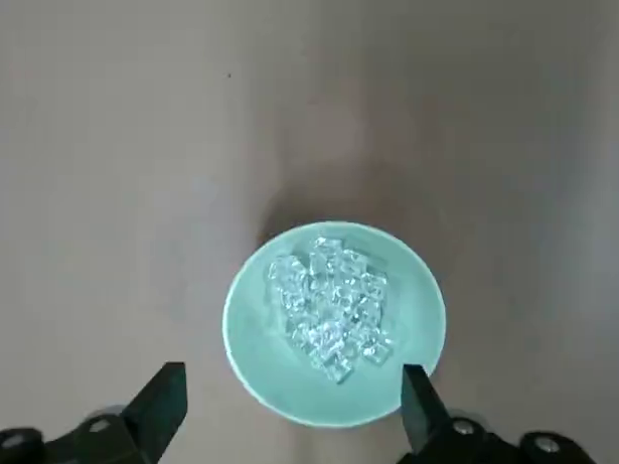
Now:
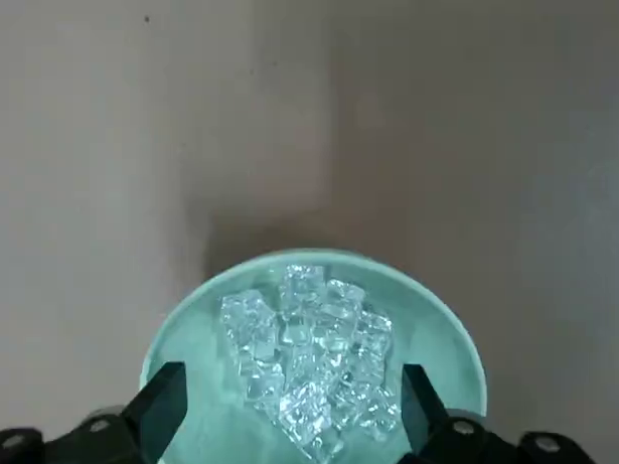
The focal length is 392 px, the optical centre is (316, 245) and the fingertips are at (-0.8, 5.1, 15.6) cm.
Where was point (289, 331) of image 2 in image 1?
[315, 284]
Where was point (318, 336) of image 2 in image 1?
[336, 288]
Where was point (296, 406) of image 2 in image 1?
[318, 338]
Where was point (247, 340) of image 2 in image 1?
[286, 291]
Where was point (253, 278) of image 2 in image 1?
[292, 244]
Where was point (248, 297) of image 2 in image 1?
[288, 260]
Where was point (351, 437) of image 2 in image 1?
[357, 360]
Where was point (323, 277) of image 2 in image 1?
[340, 246]
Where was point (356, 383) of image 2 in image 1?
[361, 323]
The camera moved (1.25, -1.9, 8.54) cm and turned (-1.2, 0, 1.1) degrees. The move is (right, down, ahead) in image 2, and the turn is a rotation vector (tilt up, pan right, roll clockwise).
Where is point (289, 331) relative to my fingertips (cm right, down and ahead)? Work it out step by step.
Match in image 1: (315, 284)
Lens distortion: small
With the camera's turn undone = (315, 284) rotated by (1.2, 0, -1.1) degrees = (316, 276)
Parallax in y = 276 - 331 = -55 px
Pixels from centre = 276 - 245 = 31 px
Depth = (focal length × move down - pixels from centre × move ahead) / parallax = (392 × (-1.9) - 31 × 8.54) / (-55) = (-744.8 - 264.74) / (-55) = -1009.54 / (-55) = 18.4 cm
Right of the camera = (x - centre x) × depth / focal length = (289 - 316) × 18.4 / 392 = -1.3 cm
Down from the camera = (y - centre y) × depth / focal length = (331 - 245) × 18.4 / 392 = 4.0 cm
From the fingertips = (right, down, depth) - fingertips = (-1.3, 4.0, 18.4) - (-0.8, 5.1, 15.6) = (-0.5, -1.1, 2.8) cm
Is that point where the fingertips would close? no
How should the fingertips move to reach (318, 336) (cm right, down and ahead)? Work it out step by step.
Match in image 1: (336, 288)
Lens distortion: small
With the camera's turn undone = (336, 288) rotated by (1.2, 0, -1.1) degrees = (337, 279)
Parallax in y = 279 - 336 = -57 px
Pixels from centre = 279 - 245 = 34 px
Depth = (focal length × move down - pixels from centre × move ahead) / parallax = (392 × (-1.9) - 34 × 8.54) / (-57) = (-744.8 - 290.36) / (-57) = -1035.16 / (-57) = 18.2 cm
Right of the camera = (x - centre x) × depth / focal length = (318 - 316) × 18.2 / 392 = 0.1 cm
Down from the camera = (y - centre y) × depth / focal length = (336 - 245) × 18.2 / 392 = 4.2 cm
From the fingertips = (right, down, depth) - fingertips = (0.1, 4.2, 18.2) - (-0.8, 5.1, 15.6) = (0.9, -0.9, 2.6) cm
Is that point where the fingertips would close? no
